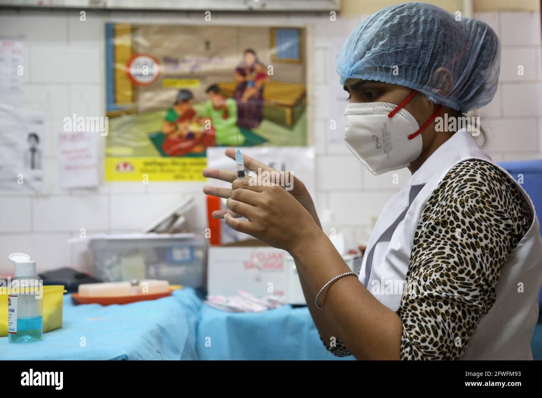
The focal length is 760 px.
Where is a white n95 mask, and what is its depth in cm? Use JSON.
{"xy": [384, 135], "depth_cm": 120.1}
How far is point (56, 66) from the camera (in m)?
2.137
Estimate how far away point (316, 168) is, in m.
2.190
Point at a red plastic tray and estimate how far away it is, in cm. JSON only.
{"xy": [118, 298], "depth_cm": 170.5}
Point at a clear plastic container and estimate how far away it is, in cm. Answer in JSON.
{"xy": [150, 257], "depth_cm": 198.3}
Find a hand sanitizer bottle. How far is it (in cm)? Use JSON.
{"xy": [25, 302], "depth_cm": 124.0}
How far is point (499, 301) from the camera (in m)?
1.055
